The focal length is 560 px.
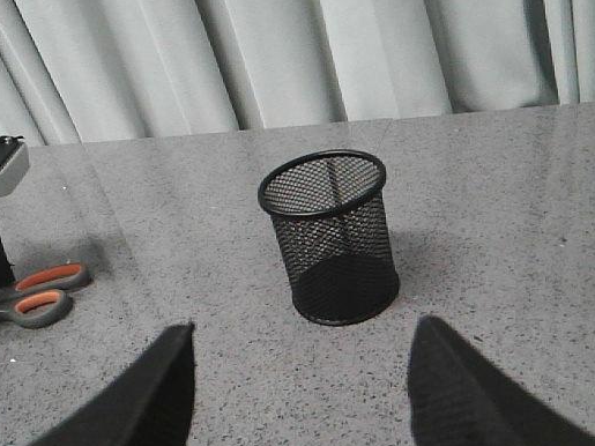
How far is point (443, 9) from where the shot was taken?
0.623 m

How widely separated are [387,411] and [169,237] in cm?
31.1

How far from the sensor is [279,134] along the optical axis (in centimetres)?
72.1

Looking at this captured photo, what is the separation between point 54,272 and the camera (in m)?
0.526

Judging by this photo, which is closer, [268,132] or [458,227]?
[458,227]

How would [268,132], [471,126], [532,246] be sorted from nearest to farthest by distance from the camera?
1. [532,246]
2. [471,126]
3. [268,132]

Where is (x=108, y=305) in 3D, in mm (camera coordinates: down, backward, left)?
(70, -489, 161)

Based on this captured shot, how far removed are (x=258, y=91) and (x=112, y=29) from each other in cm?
22.0

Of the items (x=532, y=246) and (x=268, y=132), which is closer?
(x=532, y=246)

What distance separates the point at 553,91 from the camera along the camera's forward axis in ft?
2.077

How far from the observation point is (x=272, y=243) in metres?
0.507

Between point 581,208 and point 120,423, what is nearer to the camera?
point 120,423

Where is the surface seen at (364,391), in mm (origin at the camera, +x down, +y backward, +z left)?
(101, -345, -40)

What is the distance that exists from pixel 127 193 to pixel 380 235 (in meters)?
0.393

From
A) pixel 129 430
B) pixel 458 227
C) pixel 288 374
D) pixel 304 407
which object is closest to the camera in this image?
pixel 129 430

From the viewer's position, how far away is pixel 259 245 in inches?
20.11

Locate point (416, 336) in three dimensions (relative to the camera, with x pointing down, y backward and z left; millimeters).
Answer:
(21, -106, -22)

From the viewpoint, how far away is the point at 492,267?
41.0 cm

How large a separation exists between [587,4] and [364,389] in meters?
0.456

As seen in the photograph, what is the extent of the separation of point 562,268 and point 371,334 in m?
0.140

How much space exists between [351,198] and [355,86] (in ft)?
0.973

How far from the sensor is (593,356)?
32.5cm

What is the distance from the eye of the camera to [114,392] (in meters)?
0.086
